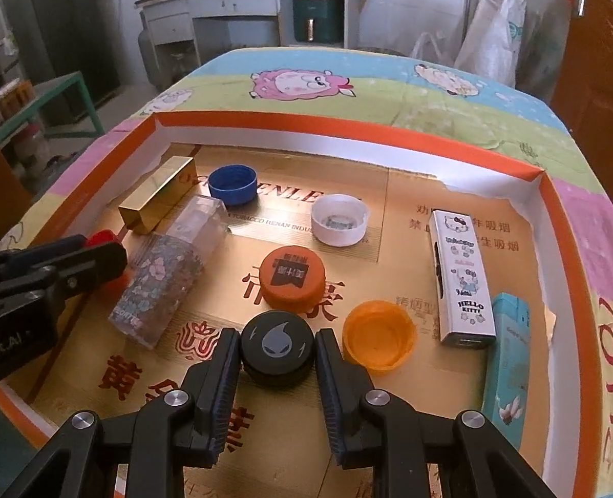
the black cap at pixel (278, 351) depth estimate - 4.5 inches
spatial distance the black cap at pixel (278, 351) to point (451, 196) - 5.9 inches
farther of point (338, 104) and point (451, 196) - point (338, 104)
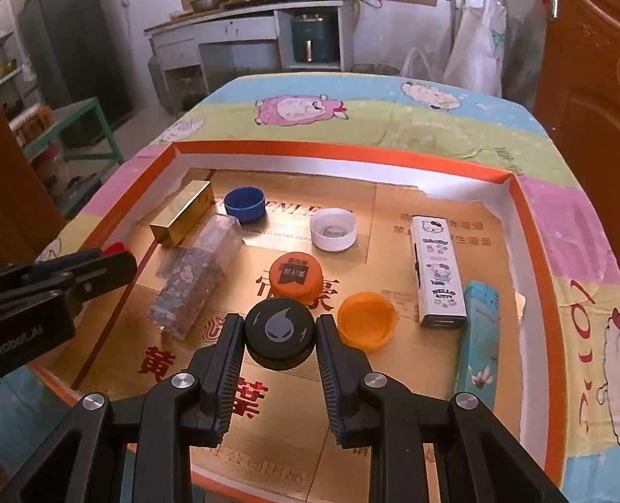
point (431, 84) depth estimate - 16.5 inches
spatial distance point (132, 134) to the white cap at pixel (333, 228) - 92.9 inches
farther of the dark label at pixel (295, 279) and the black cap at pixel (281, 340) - the dark label
